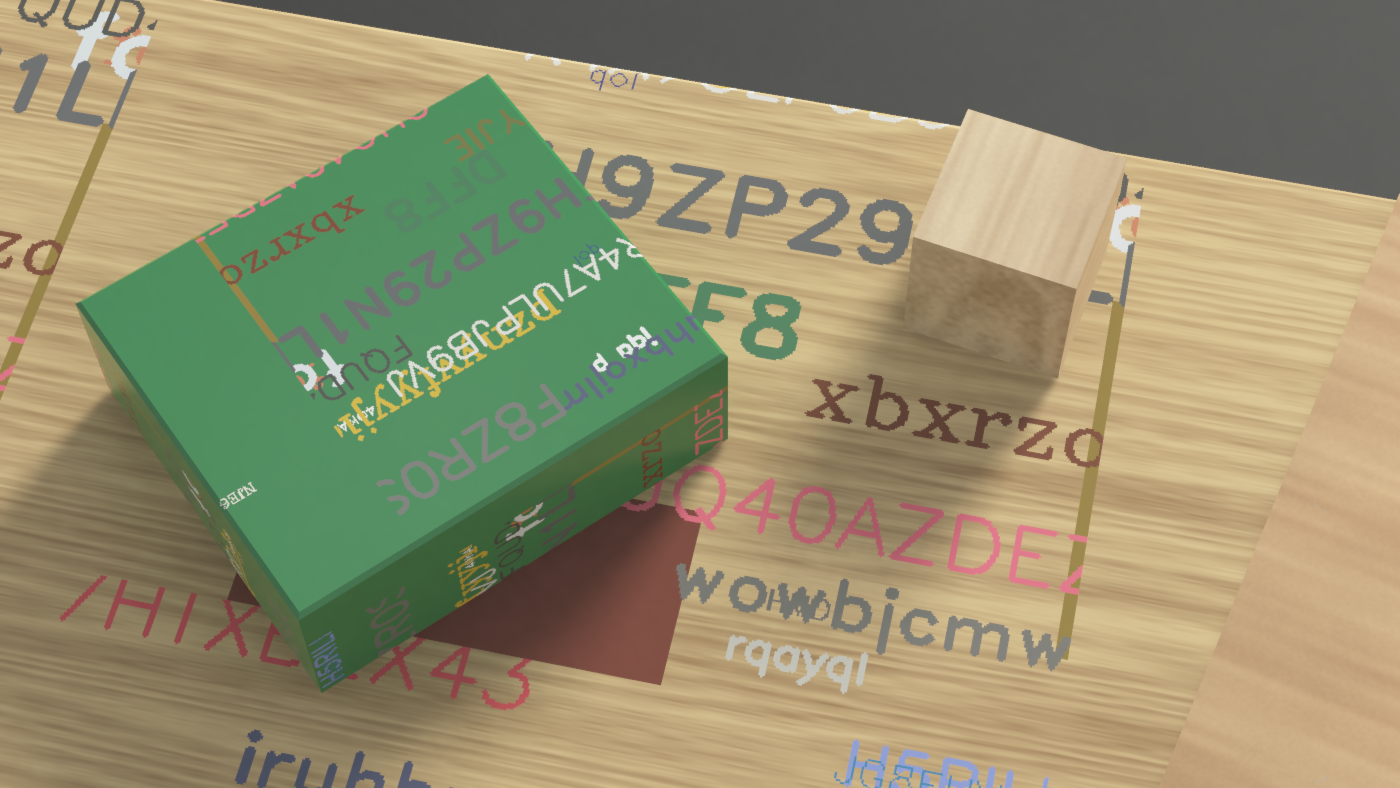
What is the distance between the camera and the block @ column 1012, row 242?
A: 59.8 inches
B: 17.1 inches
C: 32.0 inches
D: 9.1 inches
B

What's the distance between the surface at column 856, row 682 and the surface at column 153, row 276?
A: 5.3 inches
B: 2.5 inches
A

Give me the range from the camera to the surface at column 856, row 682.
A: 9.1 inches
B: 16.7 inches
B

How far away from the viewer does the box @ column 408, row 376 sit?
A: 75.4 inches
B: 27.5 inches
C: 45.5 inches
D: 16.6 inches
D

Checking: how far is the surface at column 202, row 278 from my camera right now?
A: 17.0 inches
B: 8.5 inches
A

